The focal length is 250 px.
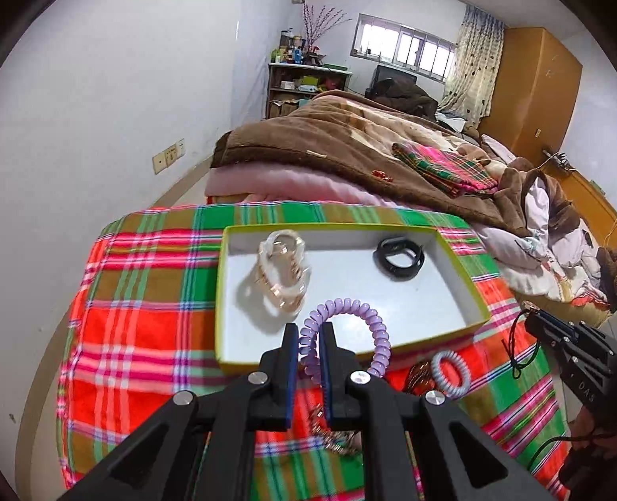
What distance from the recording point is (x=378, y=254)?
0.288 meters

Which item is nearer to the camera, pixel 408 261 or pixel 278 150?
pixel 408 261

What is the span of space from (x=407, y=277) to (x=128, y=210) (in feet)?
3.455

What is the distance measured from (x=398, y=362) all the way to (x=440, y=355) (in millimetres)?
44

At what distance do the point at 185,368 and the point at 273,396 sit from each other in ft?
0.467

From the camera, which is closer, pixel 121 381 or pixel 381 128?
pixel 121 381

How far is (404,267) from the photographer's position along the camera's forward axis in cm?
26.9

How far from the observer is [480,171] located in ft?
2.503

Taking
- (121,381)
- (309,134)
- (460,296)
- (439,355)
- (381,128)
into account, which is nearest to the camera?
(121,381)

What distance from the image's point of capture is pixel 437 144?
3.045ft

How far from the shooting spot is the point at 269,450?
13.5cm

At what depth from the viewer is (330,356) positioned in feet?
0.291

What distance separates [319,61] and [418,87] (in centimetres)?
96.4

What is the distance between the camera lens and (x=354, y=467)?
130 mm

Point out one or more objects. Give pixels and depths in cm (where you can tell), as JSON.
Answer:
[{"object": "pale blue coil tie", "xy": [449, 373]}, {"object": "plaid cloth", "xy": [132, 311], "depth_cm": 19.2}, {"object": "brown blanket", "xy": [330, 153], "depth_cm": 50.1}, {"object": "purple coil hair tie", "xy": [352, 311]}, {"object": "yellow-green box", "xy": [442, 240], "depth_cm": 30.1}, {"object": "black band", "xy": [398, 257]}]

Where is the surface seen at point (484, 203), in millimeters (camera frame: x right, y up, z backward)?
(563, 161, -628)

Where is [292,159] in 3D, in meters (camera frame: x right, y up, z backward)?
(-0.030, 0.177, -0.454)

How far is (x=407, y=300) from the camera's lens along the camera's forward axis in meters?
0.253
